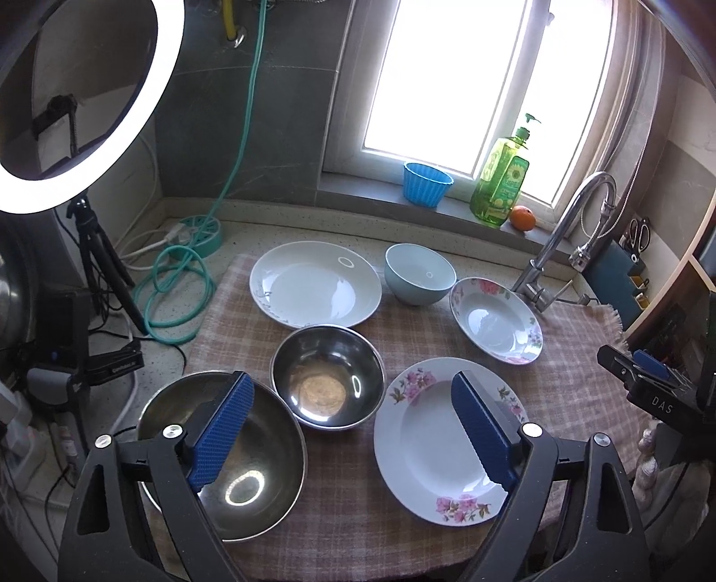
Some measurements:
The large steel bowl at x=264, y=456 vs the pale blue bowl at x=418, y=273, which is nearer the lens? Tell me briefly.
Closer: the large steel bowl
The plain white plate at x=313, y=284 vs the checked cloth at x=358, y=501, which is nearer the lens? Tell me briefly.
Closer: the checked cloth
Point x=318, y=259 vs the large floral plate at x=442, y=447, which is nearer the lens? Tell me briefly.
Closer: the large floral plate at x=442, y=447
The coiled green hose at x=178, y=286 vs the smaller steel bowl at x=329, y=376, which is nearer the lens? Tell me briefly.
Closer: the smaller steel bowl
Point x=216, y=420 vs the small floral plate at x=494, y=320, which is nearer the lens? Tell me briefly.
Closer: point x=216, y=420
